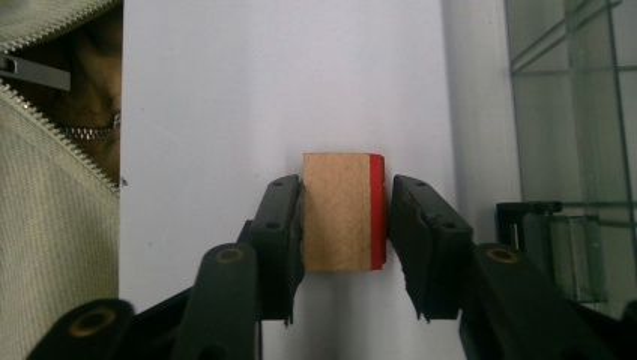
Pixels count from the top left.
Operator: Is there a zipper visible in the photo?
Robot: Yes, on the left.
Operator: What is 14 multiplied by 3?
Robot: 14 multiplied by 3 is 42.
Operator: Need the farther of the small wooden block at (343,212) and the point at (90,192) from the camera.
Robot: point at (90,192)
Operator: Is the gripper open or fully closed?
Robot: The gripper is partly open, with its fingers on either side of the block.
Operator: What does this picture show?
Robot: A black two-fingered gripper is positioned around a small tan block with a red edge, above a plain pale surface, with a zippered fabric item on the left and clear panels on the right.
